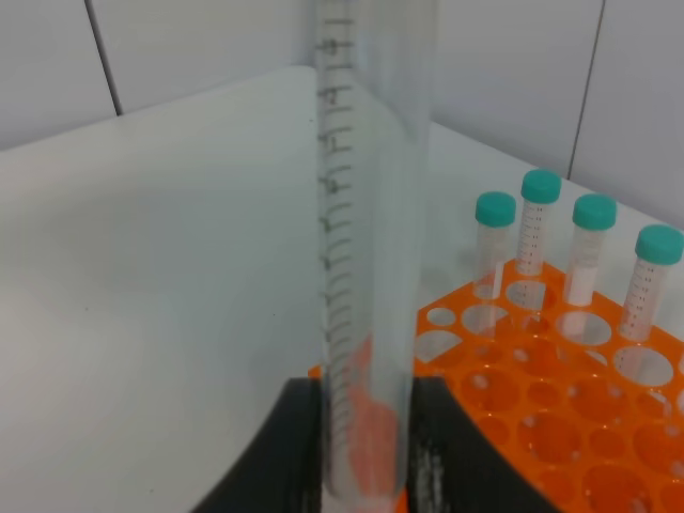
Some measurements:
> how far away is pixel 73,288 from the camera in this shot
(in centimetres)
47.9 centimetres
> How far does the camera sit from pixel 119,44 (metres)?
0.679 metres
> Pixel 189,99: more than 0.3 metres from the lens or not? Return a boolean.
True
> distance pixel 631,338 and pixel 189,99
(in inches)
22.5 inches
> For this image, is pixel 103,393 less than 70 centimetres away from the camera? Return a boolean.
True
